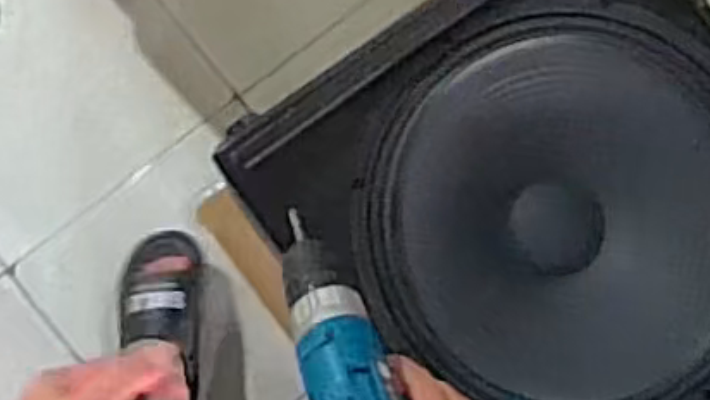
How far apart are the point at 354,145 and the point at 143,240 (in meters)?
0.542

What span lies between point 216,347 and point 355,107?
600mm

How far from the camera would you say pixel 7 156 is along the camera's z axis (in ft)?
4.888

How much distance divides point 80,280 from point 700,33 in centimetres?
89.8

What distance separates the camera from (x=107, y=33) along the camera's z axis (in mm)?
1489

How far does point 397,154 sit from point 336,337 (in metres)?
0.432

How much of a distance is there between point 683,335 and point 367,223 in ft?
1.149

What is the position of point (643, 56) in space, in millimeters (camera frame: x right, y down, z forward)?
(306, -153, 1058)

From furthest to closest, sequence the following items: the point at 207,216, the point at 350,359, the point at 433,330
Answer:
the point at 207,216
the point at 433,330
the point at 350,359

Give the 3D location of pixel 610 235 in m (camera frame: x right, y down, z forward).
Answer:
(0.277, 0.038, 1.082)

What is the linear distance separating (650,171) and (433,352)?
12.22 inches

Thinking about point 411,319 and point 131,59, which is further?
point 131,59

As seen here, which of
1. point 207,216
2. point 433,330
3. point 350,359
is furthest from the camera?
point 207,216

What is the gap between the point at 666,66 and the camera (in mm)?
1049

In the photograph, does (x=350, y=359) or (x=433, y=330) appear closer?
(x=350, y=359)

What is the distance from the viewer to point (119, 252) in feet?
4.766

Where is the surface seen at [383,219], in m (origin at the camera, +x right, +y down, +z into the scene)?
(0.029, 0.020, 1.008)

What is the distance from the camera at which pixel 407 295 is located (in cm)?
99.7

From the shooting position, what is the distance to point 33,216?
4.886 ft

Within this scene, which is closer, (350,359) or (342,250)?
(350,359)

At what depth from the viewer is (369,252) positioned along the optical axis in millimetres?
1003

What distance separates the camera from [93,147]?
4.865 feet

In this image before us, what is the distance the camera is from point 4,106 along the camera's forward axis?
149.0 cm
